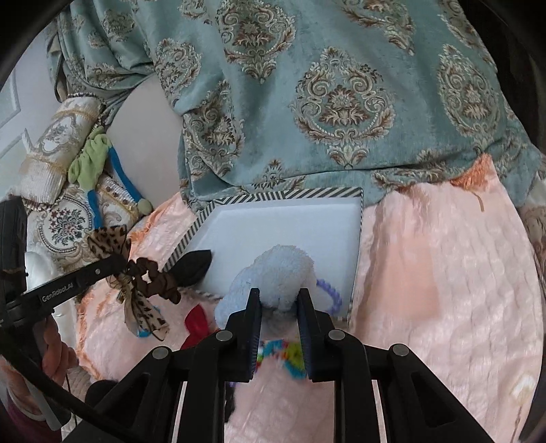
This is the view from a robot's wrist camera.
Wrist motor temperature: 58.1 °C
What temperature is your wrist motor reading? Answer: My wrist motor is reading 58.1 °C.
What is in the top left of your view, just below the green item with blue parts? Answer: A patterned pillow
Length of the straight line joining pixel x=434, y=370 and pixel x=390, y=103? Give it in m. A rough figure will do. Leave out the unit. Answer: 0.42
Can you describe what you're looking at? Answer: I see a bed with patterned and pale bedding, pillows to one side, and an open box with several colourful soft items in and around it, with my gripper in the foreground.
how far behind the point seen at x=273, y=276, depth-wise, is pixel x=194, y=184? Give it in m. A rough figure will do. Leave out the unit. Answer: 0.40
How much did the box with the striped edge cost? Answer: I can't tell its price.
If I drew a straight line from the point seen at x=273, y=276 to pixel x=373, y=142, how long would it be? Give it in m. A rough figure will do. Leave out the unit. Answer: 0.36
